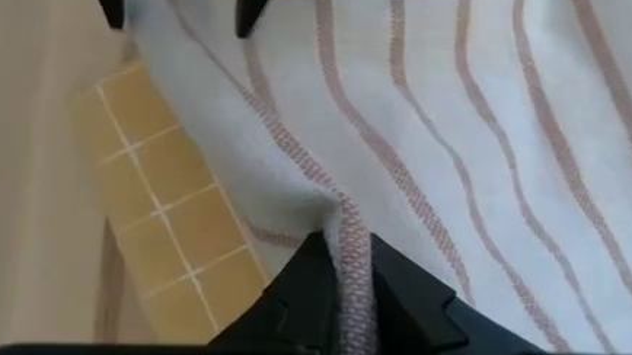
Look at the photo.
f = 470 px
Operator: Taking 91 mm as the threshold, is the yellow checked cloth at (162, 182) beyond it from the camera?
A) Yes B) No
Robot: A)
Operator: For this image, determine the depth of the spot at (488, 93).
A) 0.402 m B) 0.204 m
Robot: B)
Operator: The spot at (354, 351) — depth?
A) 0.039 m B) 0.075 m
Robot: B)
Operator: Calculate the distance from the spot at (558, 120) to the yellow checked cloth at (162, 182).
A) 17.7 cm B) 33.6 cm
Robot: A)
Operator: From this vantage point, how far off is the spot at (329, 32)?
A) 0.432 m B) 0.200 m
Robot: B)
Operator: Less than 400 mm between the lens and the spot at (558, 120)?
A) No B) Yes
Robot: B)
